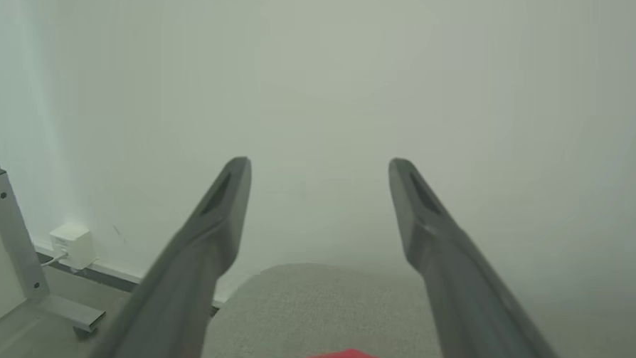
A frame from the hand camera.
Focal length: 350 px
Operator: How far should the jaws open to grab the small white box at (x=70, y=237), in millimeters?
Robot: 91 mm
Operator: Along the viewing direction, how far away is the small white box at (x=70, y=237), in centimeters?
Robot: Somewhere near 79.5 cm.
